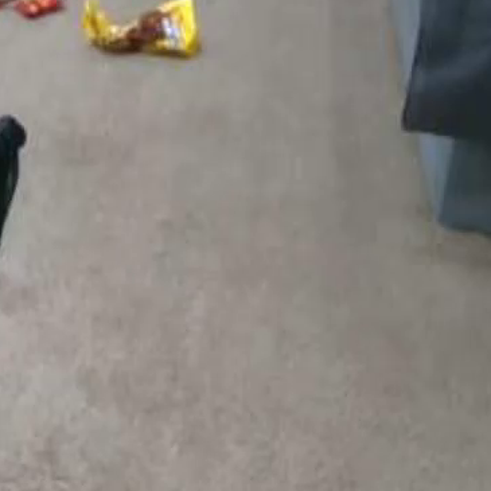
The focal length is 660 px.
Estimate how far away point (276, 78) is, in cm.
100.3
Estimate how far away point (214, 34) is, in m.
1.103
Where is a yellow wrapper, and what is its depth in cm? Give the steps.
Location: (167, 31)
Edges: (82, 28), (197, 26)
Size in pixels = sqrt((197 - 82)^2 + (28 - 26)^2) = 115 px
Real size: about 17.8 cm
Depth = focal length * real size / size in pixels = 660 * 17.8 / 115 = 102.2 cm
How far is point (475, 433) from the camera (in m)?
0.539
